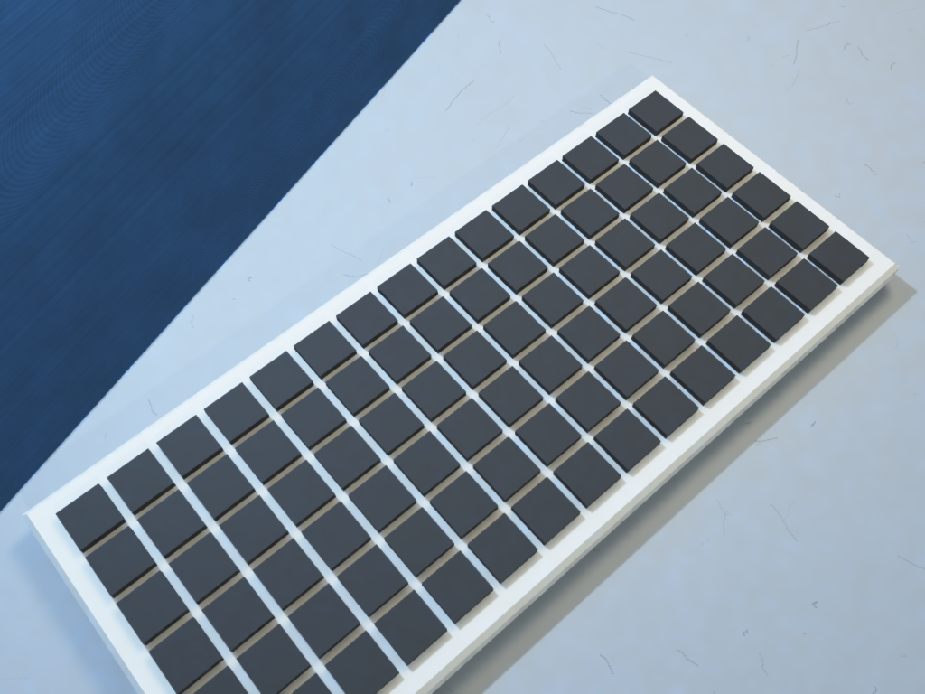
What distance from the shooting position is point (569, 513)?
0.975 ft

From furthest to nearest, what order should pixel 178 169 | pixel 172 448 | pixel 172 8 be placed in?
pixel 178 169
pixel 172 8
pixel 172 448

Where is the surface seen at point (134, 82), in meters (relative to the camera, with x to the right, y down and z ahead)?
(-0.235, -0.189, 0.653)

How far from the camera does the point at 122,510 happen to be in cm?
30.0

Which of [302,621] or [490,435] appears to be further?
[490,435]

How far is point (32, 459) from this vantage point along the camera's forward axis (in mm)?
764

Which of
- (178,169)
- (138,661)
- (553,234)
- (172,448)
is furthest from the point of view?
(178,169)

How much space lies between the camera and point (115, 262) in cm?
73.3

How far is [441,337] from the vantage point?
328 millimetres

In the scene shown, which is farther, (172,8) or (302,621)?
(172,8)

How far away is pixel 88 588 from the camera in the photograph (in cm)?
28.8

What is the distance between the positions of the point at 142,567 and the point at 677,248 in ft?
0.72

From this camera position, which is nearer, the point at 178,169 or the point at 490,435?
the point at 490,435

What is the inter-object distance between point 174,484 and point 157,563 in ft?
0.09

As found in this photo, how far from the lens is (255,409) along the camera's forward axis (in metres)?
0.31

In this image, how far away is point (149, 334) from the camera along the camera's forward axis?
2.708ft

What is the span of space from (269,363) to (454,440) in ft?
0.23

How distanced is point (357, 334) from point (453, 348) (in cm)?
3.5

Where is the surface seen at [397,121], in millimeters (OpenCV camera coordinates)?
(-29, -98, 398)

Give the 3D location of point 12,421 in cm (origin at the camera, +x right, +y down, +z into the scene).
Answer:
(-35.4, 5.9, 71.7)

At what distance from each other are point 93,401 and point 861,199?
2.148ft

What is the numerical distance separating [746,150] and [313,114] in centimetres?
59.6

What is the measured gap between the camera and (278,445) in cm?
30.8
